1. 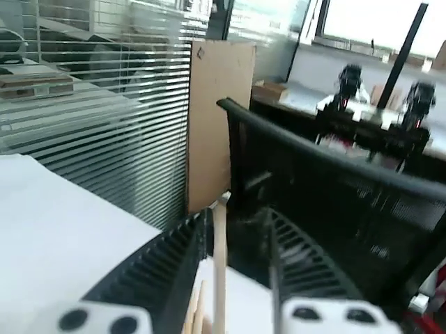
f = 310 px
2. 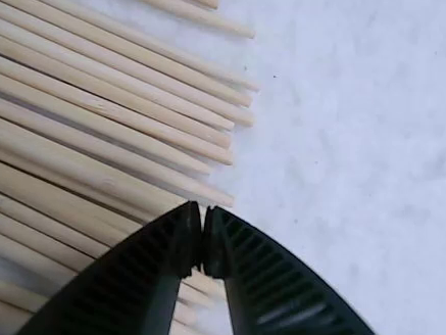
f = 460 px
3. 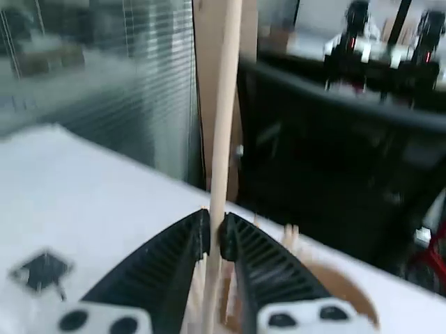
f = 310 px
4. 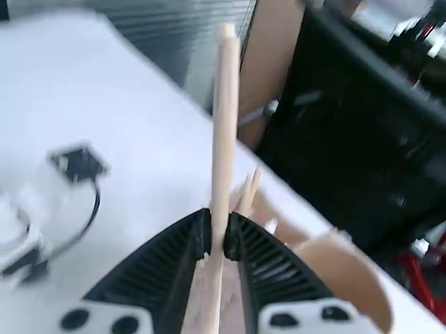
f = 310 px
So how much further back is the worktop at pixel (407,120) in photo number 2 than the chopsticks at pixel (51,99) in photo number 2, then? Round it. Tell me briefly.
Looks like 0.04 m.

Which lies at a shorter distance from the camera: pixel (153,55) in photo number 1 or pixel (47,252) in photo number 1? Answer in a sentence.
Pixel (47,252) in photo number 1 is in front.

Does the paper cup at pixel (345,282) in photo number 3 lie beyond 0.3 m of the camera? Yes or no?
No.

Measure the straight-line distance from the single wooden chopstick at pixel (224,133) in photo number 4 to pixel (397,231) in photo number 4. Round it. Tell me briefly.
0.66 m

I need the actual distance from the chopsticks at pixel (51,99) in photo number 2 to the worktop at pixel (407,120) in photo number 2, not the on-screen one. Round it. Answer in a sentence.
They're about 0.16 m apart.

